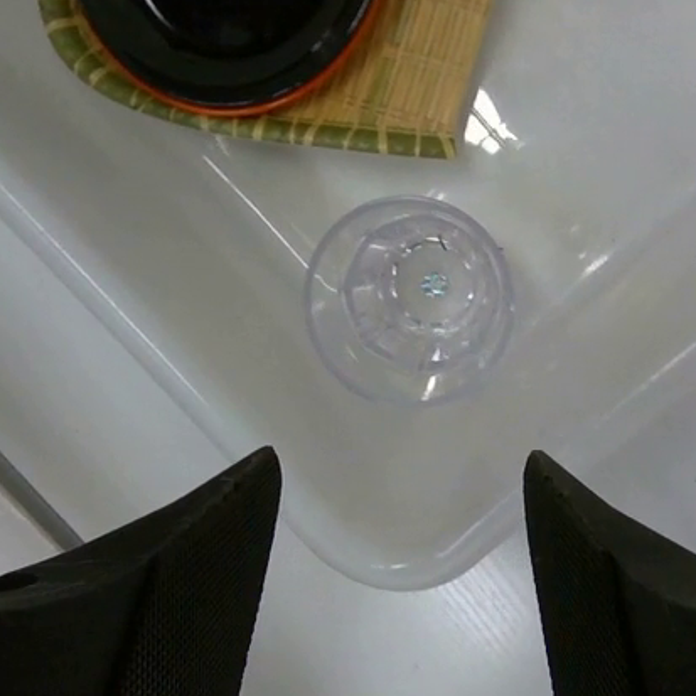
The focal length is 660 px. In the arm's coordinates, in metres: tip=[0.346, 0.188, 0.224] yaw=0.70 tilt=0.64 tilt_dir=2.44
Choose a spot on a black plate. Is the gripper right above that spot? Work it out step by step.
Black plate: at (226, 44)
Spot straight below the gripper: (467, 322)
Error right in the image ~ -0.106 m
Error up in the image ~ 0.129 m
Image right, in the arm's axes = (cos(yaw), sin(yaw)) = (cos(0.70), sin(0.70)) = (0.765, 0.644)
Image up, in the arm's axes = (-sin(yaw), cos(yaw)) = (-0.644, 0.765)
Move = error right * image right + error up * image up = -0.106 * (0.765, 0.644) + 0.129 * (-0.644, 0.765) = (-0.164, 0.030) m
Target = tip + move = (0.346, 0.188) + (-0.164, 0.030) = (0.182, 0.218) m
Distance to move = sqrt((-0.164)**2 + 0.030**2) = 0.167 m
Lined up (within 0.02 m)? 0.167 >= 0.02, so no
